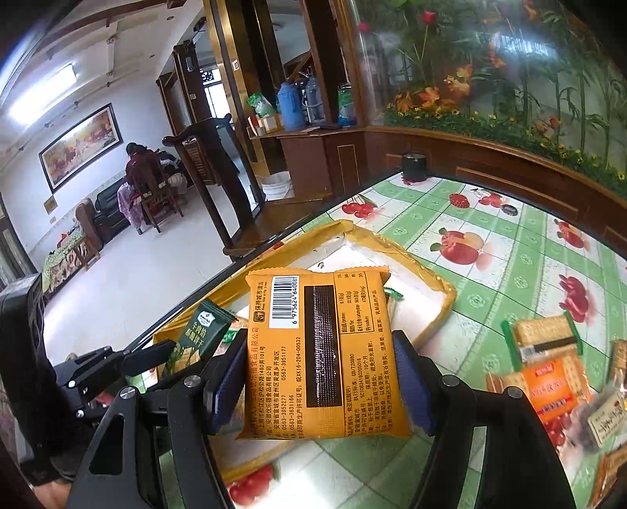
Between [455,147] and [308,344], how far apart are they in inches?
47.26

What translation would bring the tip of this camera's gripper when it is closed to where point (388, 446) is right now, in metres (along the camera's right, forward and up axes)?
(0.054, 0.021, -0.106)

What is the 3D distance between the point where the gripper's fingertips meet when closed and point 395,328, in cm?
13.0

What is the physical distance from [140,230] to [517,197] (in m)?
3.759

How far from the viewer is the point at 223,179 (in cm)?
88.1

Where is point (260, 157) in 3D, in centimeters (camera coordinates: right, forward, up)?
(-52.0, 191.4, 99.1)

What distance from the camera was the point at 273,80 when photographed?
1.556m

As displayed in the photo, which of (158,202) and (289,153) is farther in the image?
(158,202)

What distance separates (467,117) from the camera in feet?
2.644

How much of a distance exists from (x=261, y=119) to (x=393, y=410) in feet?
6.532

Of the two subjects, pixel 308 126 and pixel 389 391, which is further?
pixel 308 126

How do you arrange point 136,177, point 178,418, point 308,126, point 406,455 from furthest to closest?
point 136,177 > point 308,126 > point 406,455 > point 178,418

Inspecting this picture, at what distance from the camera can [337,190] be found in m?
1.476

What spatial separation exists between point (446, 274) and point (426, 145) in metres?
1.037

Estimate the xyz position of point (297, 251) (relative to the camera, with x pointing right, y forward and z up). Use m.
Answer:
(-0.028, 0.304, 0.024)

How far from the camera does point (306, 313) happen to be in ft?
0.361

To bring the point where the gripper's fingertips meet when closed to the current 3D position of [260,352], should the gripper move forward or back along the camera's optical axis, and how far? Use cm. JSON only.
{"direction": "back", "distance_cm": 3.1}

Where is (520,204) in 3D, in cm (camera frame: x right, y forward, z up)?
(41.6, 35.4, 13.6)

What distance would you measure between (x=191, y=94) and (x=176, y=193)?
1527 millimetres

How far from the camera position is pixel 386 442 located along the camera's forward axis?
0.153 meters

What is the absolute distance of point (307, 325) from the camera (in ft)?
0.348

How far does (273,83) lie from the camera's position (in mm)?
1574

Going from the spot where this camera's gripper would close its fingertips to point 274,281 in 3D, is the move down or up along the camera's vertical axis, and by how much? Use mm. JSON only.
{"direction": "up", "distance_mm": 31}

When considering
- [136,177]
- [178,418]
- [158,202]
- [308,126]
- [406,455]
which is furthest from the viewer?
[158,202]

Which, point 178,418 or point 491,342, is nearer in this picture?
point 178,418

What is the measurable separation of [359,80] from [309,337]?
1.432 m

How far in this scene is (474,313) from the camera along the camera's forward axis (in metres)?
0.223
